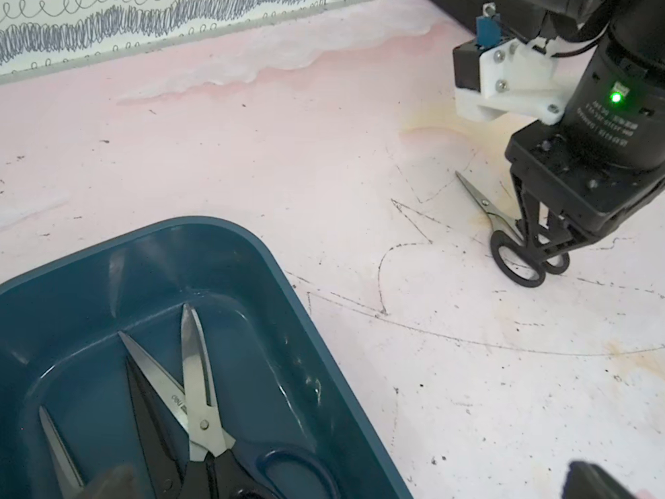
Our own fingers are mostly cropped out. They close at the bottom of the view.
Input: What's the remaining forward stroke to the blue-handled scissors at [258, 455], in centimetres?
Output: 10.8 centimetres
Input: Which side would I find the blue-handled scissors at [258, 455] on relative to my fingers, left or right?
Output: left
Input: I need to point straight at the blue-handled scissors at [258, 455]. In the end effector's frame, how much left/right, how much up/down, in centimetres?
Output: 5.1 centimetres left and 12.3 centimetres down
